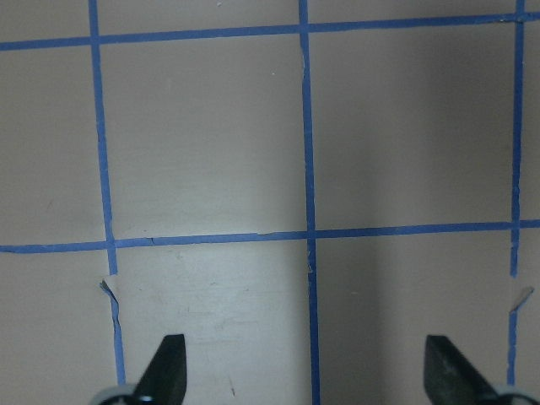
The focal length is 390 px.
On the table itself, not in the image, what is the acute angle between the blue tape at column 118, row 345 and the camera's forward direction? Approximately 4 deg.
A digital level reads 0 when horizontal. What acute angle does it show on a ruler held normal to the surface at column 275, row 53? Approximately 90 deg.
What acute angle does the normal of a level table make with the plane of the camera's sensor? Approximately 83 deg.
